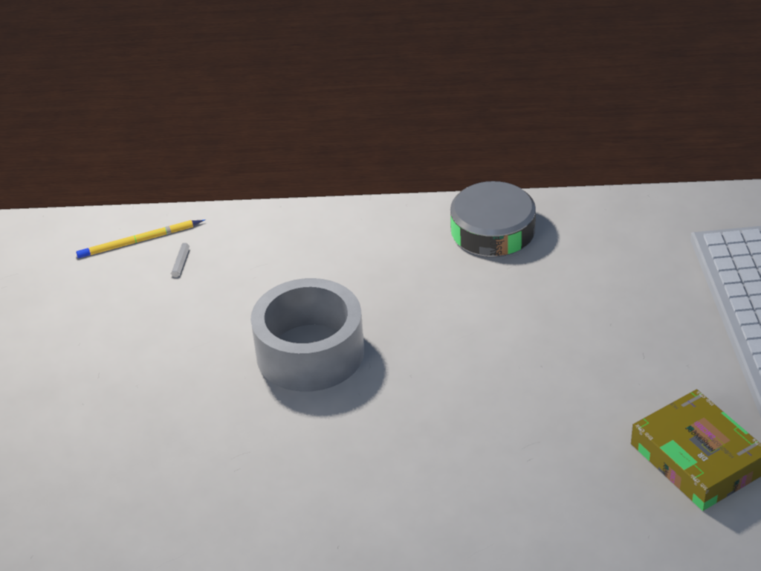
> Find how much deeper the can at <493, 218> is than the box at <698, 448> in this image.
0.22 metres
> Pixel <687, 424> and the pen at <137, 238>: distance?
0.59 metres
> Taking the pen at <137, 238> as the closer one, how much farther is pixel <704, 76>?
1.52 metres
